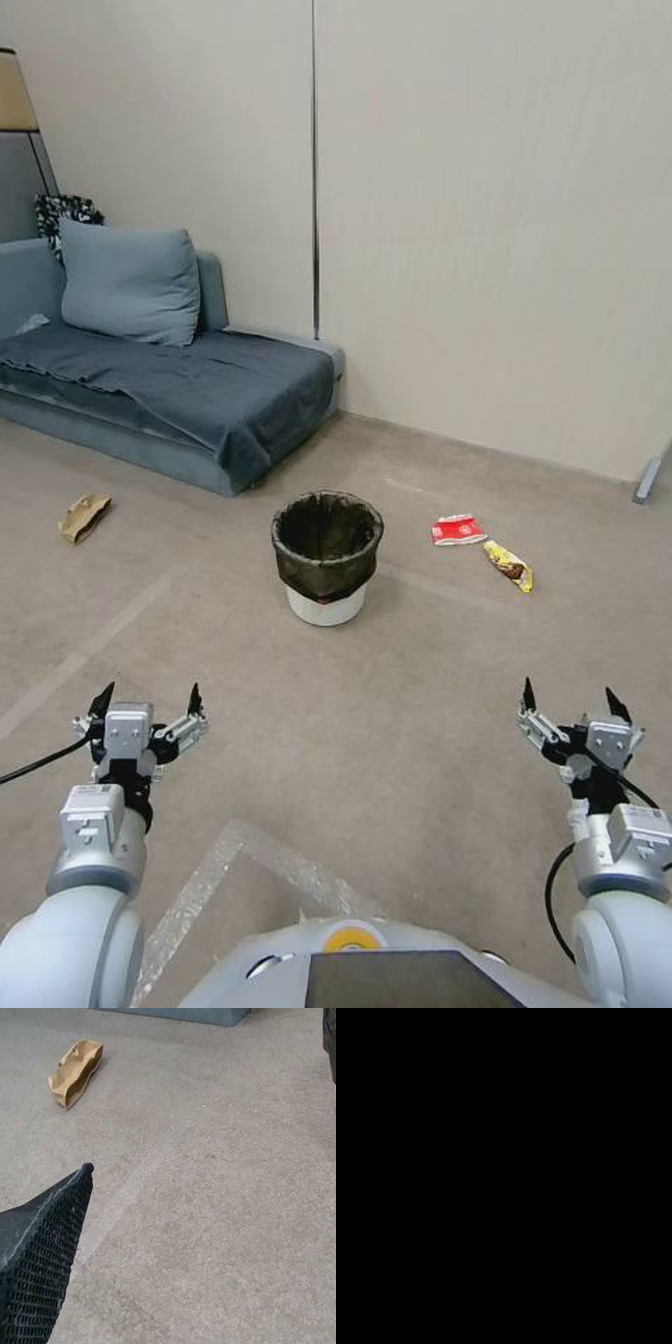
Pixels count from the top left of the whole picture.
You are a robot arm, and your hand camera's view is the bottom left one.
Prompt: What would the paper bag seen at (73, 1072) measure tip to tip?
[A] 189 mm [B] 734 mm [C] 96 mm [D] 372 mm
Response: A

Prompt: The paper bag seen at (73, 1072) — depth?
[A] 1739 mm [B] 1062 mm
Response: B

